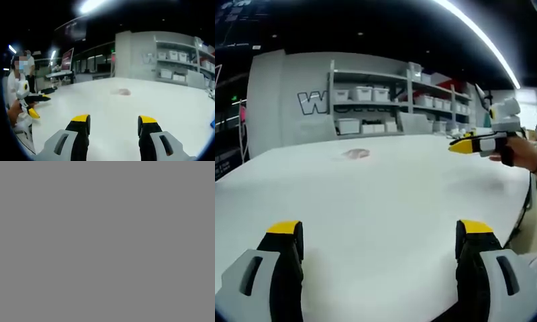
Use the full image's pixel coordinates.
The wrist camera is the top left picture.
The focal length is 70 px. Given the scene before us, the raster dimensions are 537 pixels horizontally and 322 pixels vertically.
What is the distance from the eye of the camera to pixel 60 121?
158 millimetres

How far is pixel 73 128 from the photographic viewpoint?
0.063m

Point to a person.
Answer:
[30, 71]

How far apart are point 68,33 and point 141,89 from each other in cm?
93.5

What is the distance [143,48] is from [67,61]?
257.6cm

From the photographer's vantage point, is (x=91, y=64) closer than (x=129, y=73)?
No

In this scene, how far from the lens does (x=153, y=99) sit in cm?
33.9

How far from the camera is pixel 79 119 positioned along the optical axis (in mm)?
85

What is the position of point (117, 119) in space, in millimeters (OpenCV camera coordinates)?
(19, 117, 207)

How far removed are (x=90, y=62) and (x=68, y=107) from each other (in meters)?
4.236

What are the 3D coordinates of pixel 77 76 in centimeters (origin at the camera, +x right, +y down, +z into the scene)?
(-141.4, -25.0, 266.1)

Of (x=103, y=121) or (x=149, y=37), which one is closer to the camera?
(x=103, y=121)

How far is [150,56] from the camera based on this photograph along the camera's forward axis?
2.184 m

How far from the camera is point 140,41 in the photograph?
228.3cm

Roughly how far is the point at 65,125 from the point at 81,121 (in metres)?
0.139

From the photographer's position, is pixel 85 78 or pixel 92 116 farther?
pixel 85 78

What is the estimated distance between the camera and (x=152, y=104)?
28.6cm

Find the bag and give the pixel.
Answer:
(122, 91)

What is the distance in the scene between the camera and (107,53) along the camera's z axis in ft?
11.417
